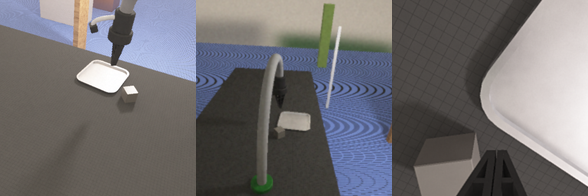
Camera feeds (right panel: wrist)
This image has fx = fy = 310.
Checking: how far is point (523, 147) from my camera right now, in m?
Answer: 0.293
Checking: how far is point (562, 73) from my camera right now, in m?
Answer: 0.262
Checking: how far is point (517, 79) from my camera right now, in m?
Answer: 0.265
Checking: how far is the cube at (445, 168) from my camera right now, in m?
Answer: 0.248
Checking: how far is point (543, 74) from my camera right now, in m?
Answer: 0.263
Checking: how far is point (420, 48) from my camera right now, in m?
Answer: 0.261
